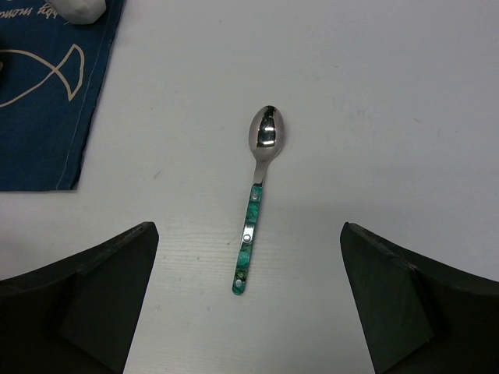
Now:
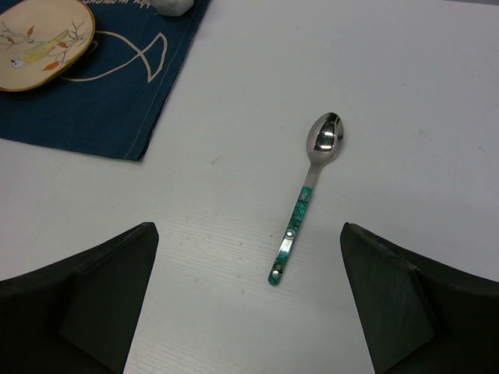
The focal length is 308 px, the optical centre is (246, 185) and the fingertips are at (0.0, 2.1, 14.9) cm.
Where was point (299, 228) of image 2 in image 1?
[255, 230]
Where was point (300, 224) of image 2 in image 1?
[255, 225]
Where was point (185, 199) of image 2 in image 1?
[132, 222]
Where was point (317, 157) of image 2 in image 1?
[262, 153]
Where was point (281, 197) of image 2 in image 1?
[231, 201]
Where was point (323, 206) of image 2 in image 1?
[275, 203]
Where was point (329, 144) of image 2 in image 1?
[271, 139]
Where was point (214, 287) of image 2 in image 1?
[178, 310]
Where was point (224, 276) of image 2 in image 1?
[186, 296]
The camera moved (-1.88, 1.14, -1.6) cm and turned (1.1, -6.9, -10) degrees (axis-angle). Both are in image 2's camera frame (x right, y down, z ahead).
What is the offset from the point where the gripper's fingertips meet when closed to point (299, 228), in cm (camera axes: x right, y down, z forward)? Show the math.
Match in image 1: (255, 230)
Lens distortion: small
Without the rotation = (255, 230) rotated by (-1.1, 6.9, 10) degrees = (284, 241)
Disparity in x = 284 - 299 = -15 px
Pixels from centre = 284 - 246 = 38 px
Depth = (focal length × move right - pixels from centre × move ahead) / disparity = (308 × (-1.88) - 38 × (-1.6)) / (-15) = (-579.04 - (-60.8)) / (-15) = -518.24 / (-15) = 34.5 cm
Right of the camera = (x - centre x) × depth / focal length = (299 - 246) × 34.5 / 308 = 5.9 cm
Down from the camera = (y - centre y) × depth / focal length = (228 - 185) × 34.5 / 308 = 4.8 cm
Offset = (right, down, depth) - fingertips = (5.9, 4.8, 34.5) - (0.0, 2.1, 14.9) = (5.9, 2.7, 19.6) cm
Between the fingers? no
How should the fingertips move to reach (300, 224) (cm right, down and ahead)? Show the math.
Match in image 1: (255, 225)
Lens distortion: small
Without the rotation = (255, 225) rotated by (-1.1, 6.9, 10) degrees = (285, 236)
Disparity in x = 285 - 300 = -15 px
Pixels from centre = 285 - 246 = 39 px
Depth = (focal length × move right - pixels from centre × move ahead) / disparity = (308 × (-1.88) - 39 × (-1.6)) / (-15) = (-579.04 - (-62.4)) / (-15) = -516.64 / (-15) = 34.4 cm
Right of the camera = (x - centre x) × depth / focal length = (300 - 246) × 34.4 / 308 = 6.0 cm
Down from the camera = (y - centre y) × depth / focal length = (224 - 185) × 34.4 / 308 = 4.4 cm
Offset = (right, down, depth) - fingertips = (6.0, 4.4, 34.4) - (0.0, 2.1, 14.9) = (6.0, 2.3, 19.5) cm
Between the fingers? no
